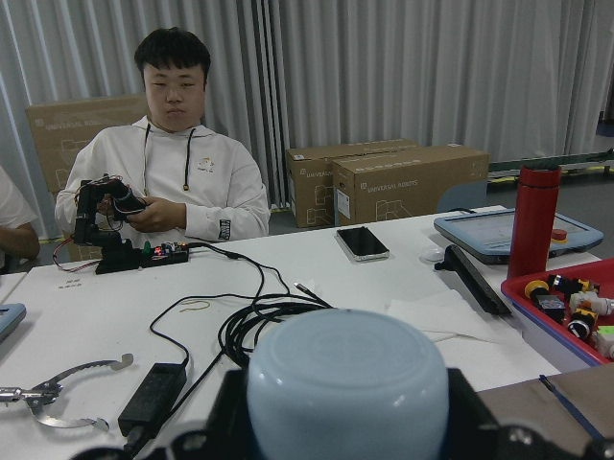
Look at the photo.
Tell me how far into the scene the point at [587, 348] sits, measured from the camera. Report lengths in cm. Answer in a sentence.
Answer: The point at [587, 348] lies at roughly 59.6 centimeters from the camera.
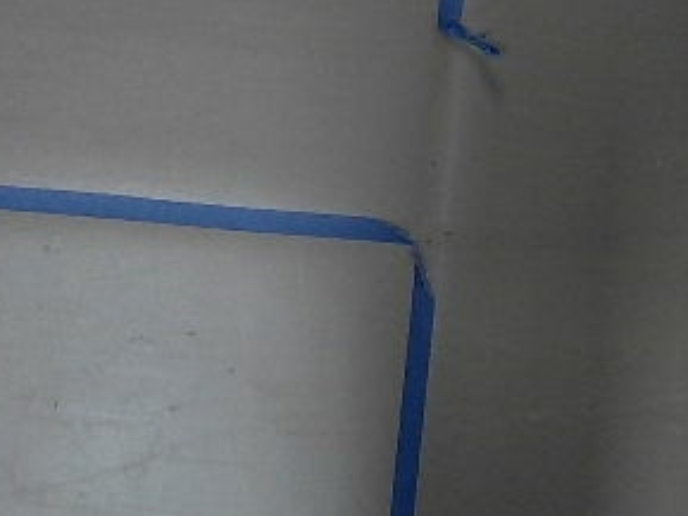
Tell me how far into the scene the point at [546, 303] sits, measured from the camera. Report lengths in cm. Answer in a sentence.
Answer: The point at [546, 303] lies at roughly 46.7 centimeters from the camera.
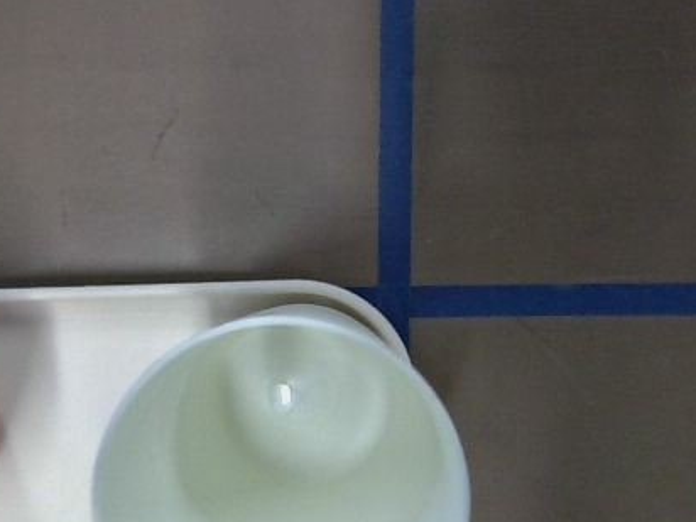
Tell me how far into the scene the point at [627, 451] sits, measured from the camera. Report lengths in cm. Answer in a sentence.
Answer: The point at [627, 451] lies at roughly 24.6 centimeters from the camera.
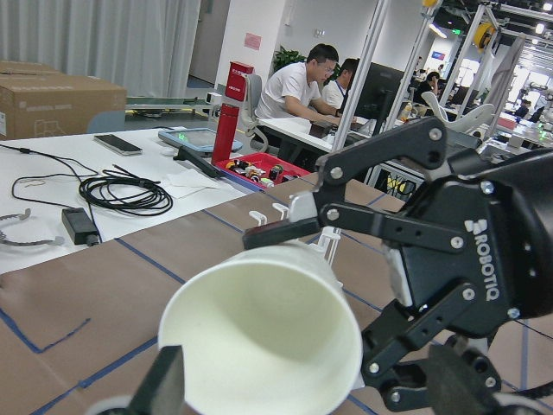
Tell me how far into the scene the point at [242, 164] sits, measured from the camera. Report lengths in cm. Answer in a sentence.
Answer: The point at [242, 164] lies at roughly 142.4 centimeters from the camera.
